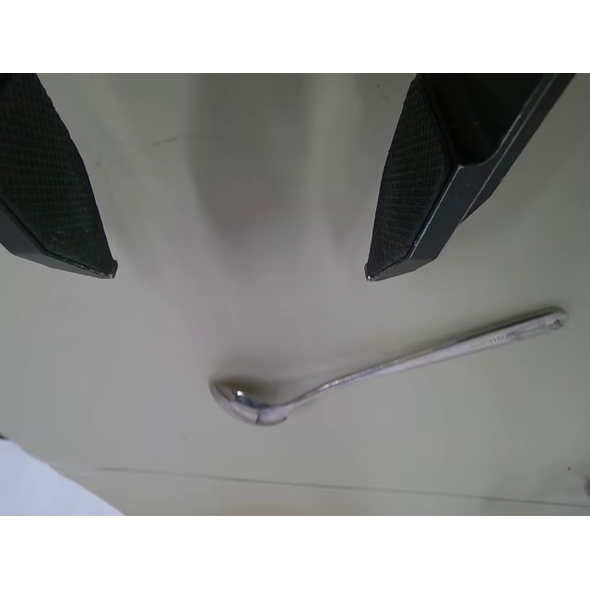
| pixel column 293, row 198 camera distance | 11.2 centimetres |
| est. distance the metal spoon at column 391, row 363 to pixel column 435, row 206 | 10.0 centimetres |
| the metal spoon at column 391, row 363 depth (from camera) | 15.2 centimetres |
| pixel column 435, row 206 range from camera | 6.4 centimetres |
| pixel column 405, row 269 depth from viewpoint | 8.6 centimetres |
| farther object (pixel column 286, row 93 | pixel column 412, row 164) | pixel column 286, row 93 |
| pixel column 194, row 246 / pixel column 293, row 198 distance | 4.0 centimetres |
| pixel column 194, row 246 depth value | 12.7 centimetres |
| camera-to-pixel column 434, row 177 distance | 6.2 centimetres |
